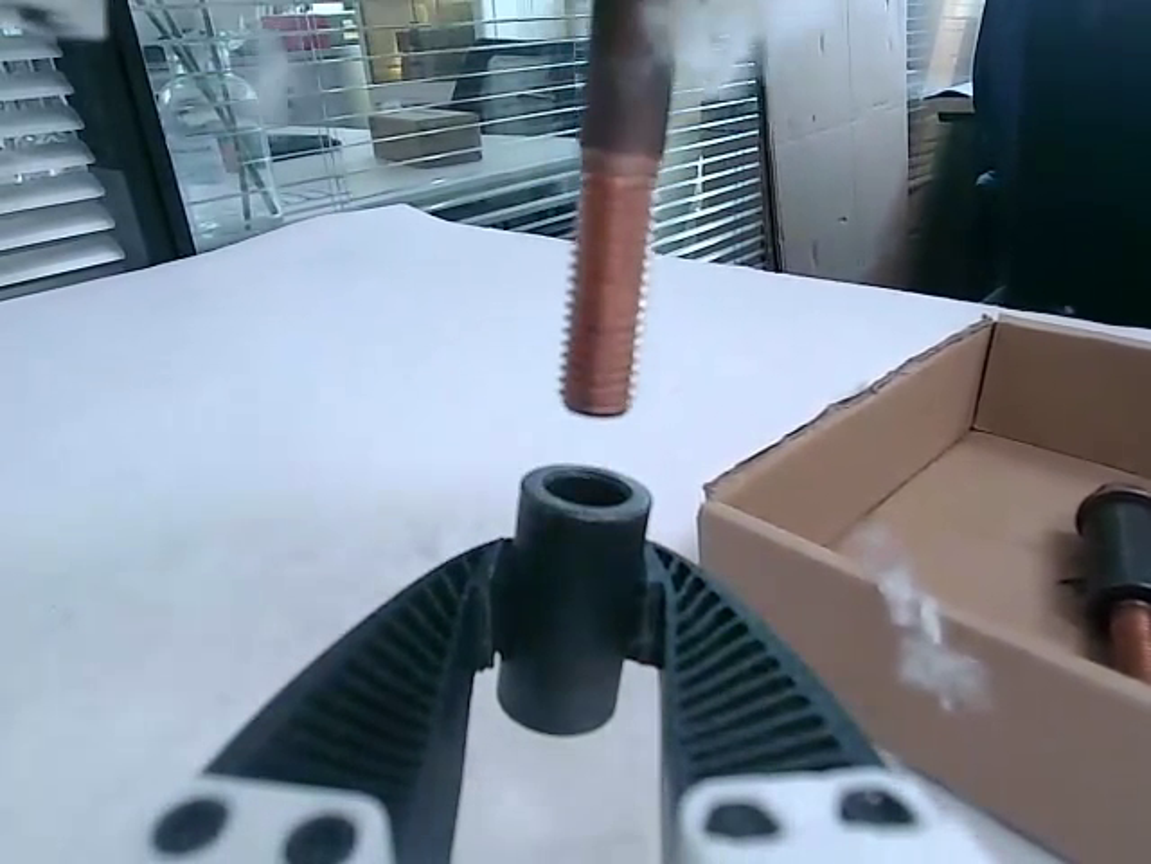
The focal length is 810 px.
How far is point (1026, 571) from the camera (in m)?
0.22
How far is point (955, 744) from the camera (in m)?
0.15
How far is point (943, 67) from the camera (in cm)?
150.4
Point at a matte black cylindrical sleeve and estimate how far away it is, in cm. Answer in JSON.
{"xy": [579, 522], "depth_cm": 10.9}
